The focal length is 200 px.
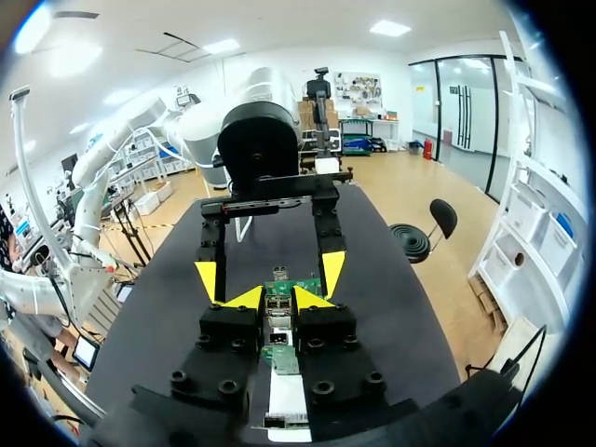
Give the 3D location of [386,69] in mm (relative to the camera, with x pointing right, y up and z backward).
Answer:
(2268, 3393, -3098)

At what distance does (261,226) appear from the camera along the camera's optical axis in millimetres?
564

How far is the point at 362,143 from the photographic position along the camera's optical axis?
11.916ft

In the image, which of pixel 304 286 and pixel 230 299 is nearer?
pixel 304 286

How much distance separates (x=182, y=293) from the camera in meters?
0.369

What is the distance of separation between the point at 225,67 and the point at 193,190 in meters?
2.690

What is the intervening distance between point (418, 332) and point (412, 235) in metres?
0.934

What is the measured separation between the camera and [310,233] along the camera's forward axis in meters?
0.512

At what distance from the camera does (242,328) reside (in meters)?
0.071

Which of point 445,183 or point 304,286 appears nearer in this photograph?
point 304,286

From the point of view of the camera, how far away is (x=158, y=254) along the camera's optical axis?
1.619ft

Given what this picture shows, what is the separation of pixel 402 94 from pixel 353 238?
192.40 inches

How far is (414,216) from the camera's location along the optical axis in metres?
1.747

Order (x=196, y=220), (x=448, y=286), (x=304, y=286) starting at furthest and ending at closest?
(x=448, y=286) > (x=196, y=220) > (x=304, y=286)

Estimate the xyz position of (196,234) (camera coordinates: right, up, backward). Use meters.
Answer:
(-0.279, -0.050, -0.563)

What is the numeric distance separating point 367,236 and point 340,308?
1.400 feet

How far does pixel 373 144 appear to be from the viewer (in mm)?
3689

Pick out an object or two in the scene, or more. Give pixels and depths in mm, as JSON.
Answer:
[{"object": "module", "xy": [277, 316], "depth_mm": 107}]
